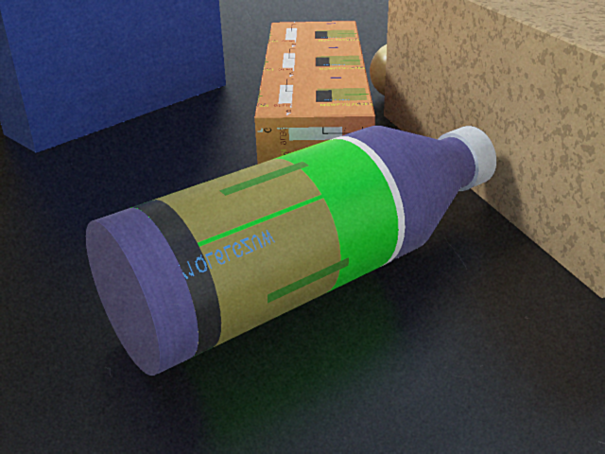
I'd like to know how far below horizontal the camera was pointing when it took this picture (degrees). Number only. 32
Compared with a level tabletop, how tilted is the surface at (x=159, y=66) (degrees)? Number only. 90
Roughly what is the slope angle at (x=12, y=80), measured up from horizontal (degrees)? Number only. 89
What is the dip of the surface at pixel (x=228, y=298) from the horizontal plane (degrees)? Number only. 82
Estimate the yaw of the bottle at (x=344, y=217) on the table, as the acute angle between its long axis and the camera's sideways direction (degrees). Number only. 37
